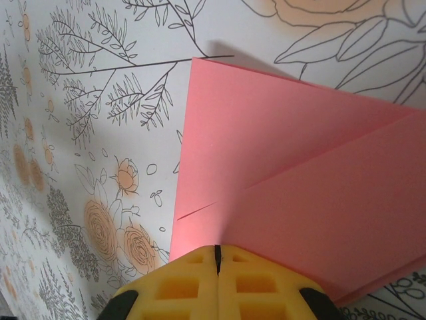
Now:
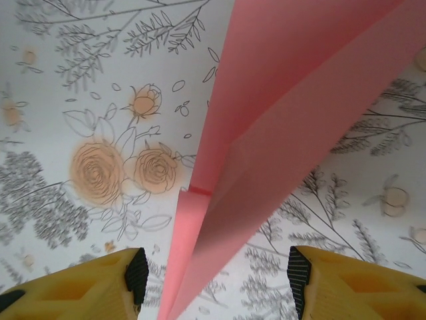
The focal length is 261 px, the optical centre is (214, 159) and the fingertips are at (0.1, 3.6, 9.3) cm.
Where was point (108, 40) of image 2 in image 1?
[95, 100]
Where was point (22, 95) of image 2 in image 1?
[51, 140]
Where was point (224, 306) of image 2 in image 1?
out of view
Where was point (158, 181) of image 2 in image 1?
[141, 262]
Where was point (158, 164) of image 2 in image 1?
[140, 246]
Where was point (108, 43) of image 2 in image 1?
[95, 103]
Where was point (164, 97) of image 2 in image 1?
[141, 178]
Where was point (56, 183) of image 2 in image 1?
[77, 225]
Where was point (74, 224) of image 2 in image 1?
[90, 265]
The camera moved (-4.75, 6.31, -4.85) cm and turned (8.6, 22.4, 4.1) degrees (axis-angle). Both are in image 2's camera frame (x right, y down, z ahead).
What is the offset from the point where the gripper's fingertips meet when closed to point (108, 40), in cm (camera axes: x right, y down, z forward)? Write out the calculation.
In image 1: (95, 100)
Lens distortion: small
Without the rotation = (95, 100) rotated by (-8.6, -22.4, -4.1) degrees = (-64, 144)
Disparity in x = -64 - 108 = -172 px
Pixels from centre = -64 - 214 = -278 px
Depth = (focal length * move right - pixels from centre * move ahead) / disparity = (261 * (-4.75) - (-278) * (-4.85)) / (-172) = (-1239.75 - 1348.3) / (-172) = -2588.05 / (-172) = 15.0 cm
Right of the camera = (x - centre x) * depth / focal length = (108 - 214) * 15.0 / 261 = -6.1 cm
Down from the camera = (y - centre y) * depth / focal length = (40 - 159) * 15.0 / 261 = -6.8 cm
From the fingertips = (right, down, depth) - fingertips = (-6.1, -6.8, 15.0) - (0.1, 3.6, 9.3) = (-6.2, -10.4, 5.7) cm
Between the fingers? no
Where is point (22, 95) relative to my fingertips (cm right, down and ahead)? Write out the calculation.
In image 1: (51, 140)
Lens distortion: small
Without the rotation = (51, 140) rotated by (-8.6, -22.4, -4.1) degrees = (-152, 202)
Disparity in x = -152 - 22 = -174 px
Pixels from centre = -152 - 214 = -366 px
Depth = (focal length * move right - pixels from centre * move ahead) / disparity = (261 * (-4.75) - (-366) * (-4.85)) / (-174) = (-1239.75 - 1775.1) / (-174) = -3014.85 / (-174) = 17.3 cm
Right of the camera ≈ -12.9 cm
Down from the camera ≈ -4.3 cm
From the fingertips = (right, down, depth) - fingertips = (-12.9, -4.3, 17.3) - (0.1, 3.6, 9.3) = (-13.0, -7.9, 8.0) cm
Between the fingers? no
